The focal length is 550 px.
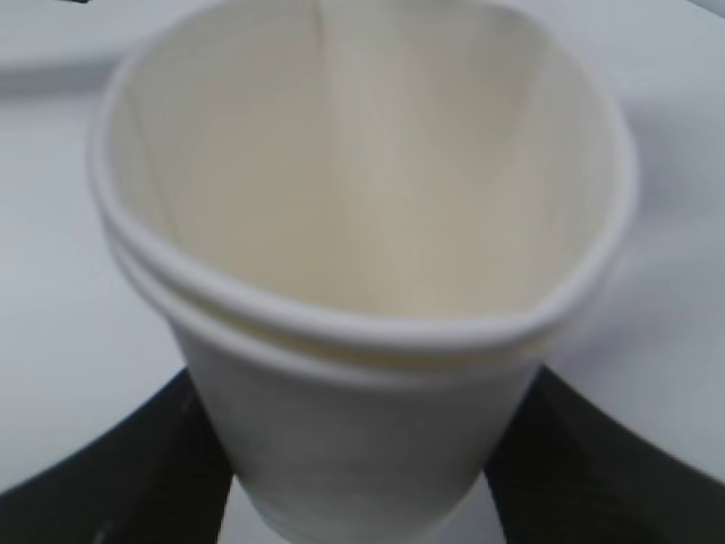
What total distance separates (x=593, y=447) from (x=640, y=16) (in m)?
0.504

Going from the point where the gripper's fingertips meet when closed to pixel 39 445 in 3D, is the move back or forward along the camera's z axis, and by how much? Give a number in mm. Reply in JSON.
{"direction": "forward", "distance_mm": 61}

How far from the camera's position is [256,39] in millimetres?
99

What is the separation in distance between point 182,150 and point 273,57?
2.4 centimetres

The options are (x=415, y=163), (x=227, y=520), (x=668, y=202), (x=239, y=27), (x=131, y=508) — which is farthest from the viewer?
(x=668, y=202)

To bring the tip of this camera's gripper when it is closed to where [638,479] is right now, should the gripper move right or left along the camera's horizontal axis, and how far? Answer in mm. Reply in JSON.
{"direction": "right", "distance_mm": 34}

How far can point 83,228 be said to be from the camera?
26.8cm

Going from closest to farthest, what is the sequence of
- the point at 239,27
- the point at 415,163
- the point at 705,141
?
the point at 239,27
the point at 415,163
the point at 705,141

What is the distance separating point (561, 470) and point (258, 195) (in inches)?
3.02

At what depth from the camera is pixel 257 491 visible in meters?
0.106

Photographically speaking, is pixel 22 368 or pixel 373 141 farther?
pixel 22 368

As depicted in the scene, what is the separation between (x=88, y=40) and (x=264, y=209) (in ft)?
1.387

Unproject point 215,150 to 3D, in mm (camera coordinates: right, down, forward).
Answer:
(-28, -19, 104)

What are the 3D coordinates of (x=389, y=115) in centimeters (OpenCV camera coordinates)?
(0.5, -2.9, 11.6)

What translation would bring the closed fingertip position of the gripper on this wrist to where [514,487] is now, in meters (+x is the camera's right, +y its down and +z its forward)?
(0.027, 0.015, -0.025)

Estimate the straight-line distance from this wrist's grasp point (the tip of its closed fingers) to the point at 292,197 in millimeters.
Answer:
41

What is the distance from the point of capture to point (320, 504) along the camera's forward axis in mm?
95

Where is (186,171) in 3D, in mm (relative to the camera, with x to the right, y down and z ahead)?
(-32, -14, 99)

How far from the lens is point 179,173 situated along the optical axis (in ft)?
0.319

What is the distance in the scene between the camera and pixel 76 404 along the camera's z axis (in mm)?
194

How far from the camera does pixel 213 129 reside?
3.99 inches

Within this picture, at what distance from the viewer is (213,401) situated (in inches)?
3.65

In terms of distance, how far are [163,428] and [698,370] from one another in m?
0.194

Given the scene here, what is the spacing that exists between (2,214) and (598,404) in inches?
11.12

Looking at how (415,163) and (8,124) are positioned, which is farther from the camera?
(8,124)

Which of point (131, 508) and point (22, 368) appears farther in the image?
point (22, 368)

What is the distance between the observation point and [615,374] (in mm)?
202
